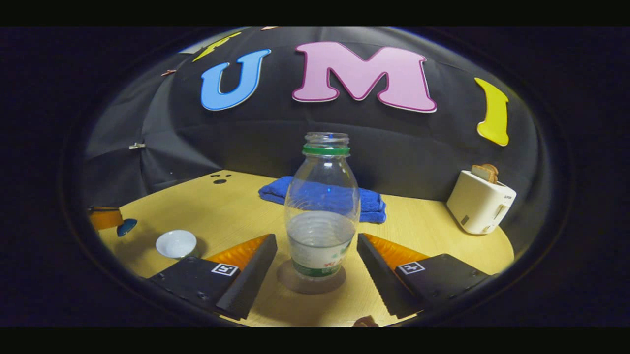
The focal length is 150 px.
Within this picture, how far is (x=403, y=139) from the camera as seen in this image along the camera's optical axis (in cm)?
31.7

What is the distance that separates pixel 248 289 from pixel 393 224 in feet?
1.059

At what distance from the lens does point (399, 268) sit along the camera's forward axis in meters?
0.067

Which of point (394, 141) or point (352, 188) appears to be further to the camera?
point (394, 141)

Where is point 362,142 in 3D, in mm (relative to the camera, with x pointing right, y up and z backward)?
(125, 139, -364)

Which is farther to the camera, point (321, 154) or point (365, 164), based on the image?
point (365, 164)

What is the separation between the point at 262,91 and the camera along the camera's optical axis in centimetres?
31.6

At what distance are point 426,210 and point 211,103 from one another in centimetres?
86.6

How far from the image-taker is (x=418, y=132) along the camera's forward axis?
0.940 feet

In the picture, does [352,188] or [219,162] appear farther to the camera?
[219,162]

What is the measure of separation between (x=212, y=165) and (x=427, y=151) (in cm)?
85.8

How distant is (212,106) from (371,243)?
25.92 inches

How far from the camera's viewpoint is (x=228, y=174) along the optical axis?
56.5 centimetres

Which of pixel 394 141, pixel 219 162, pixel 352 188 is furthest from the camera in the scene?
pixel 219 162

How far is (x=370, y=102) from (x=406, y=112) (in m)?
0.099

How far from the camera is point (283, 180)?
1.423ft

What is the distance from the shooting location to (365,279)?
165 mm

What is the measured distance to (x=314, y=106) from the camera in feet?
1.076

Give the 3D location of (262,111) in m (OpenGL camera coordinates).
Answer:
(-0.161, 0.264, -0.368)

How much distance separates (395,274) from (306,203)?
3.43 inches

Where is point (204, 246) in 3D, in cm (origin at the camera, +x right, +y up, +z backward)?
(-20.8, -12.3, -19.1)

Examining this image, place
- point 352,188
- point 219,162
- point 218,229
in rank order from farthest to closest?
point 219,162
point 218,229
point 352,188

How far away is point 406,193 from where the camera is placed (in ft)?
1.383
